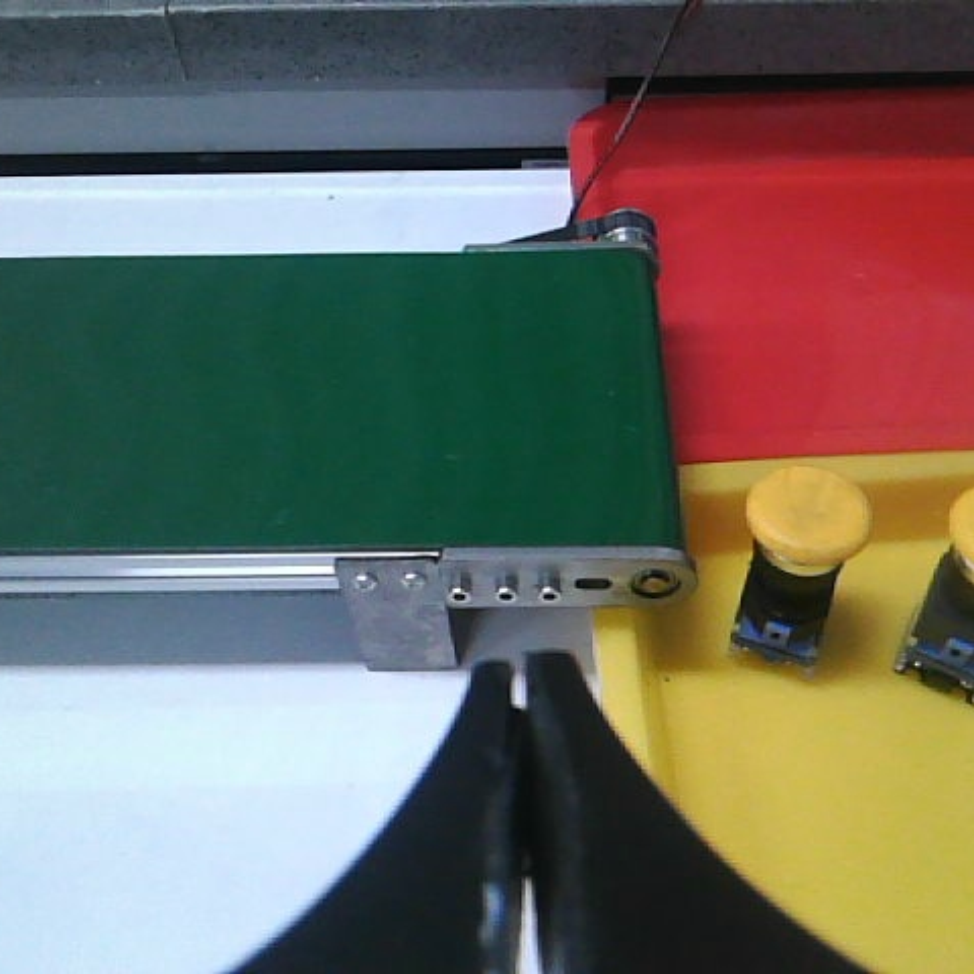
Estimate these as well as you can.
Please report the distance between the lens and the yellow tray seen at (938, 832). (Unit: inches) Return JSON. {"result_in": 12.5}
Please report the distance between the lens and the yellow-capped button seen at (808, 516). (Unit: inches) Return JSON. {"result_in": 12.1}
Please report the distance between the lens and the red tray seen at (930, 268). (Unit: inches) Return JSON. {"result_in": 19.5}
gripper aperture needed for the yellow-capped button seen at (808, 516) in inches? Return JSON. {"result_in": 1.4}
